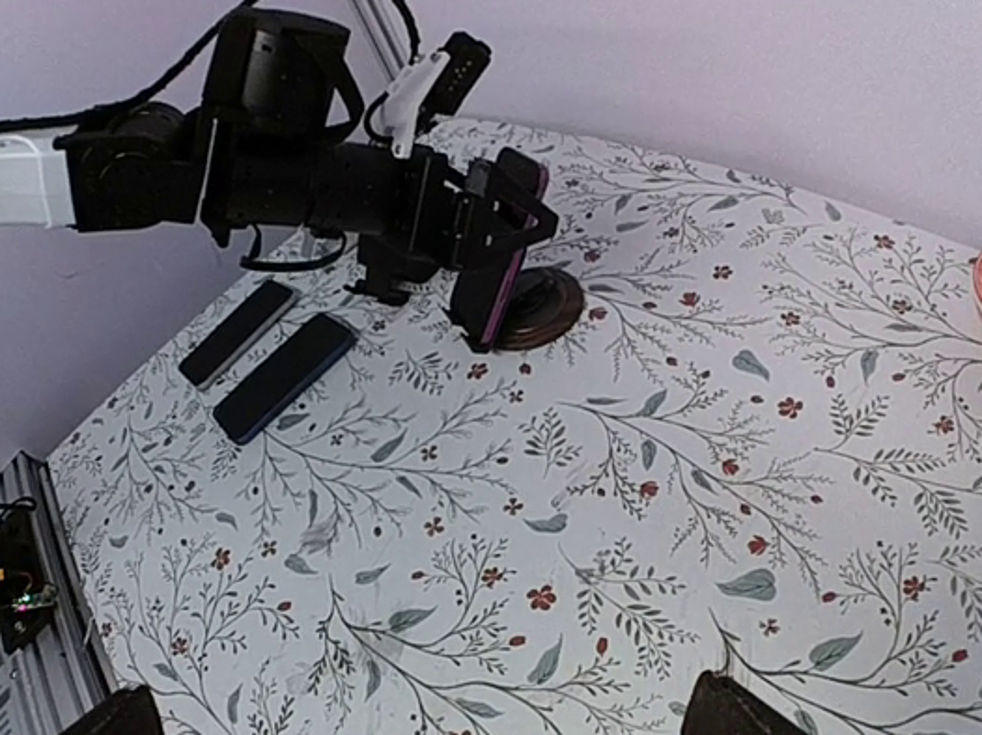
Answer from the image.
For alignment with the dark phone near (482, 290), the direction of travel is right.
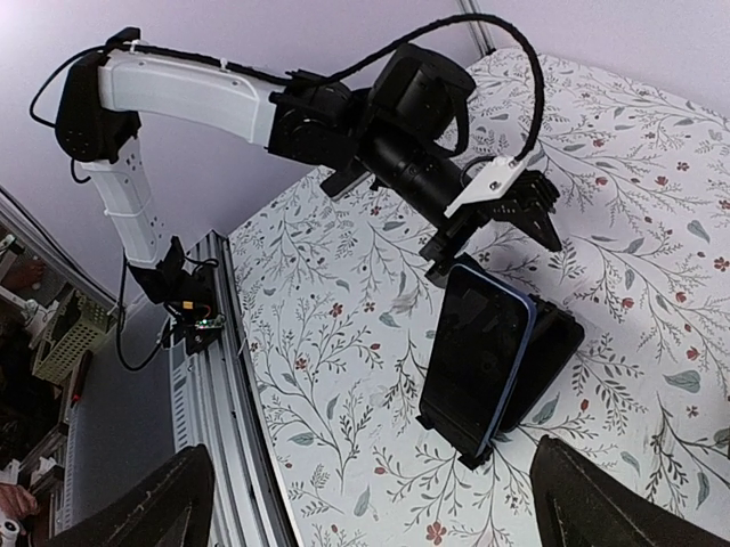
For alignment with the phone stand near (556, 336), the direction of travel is right.
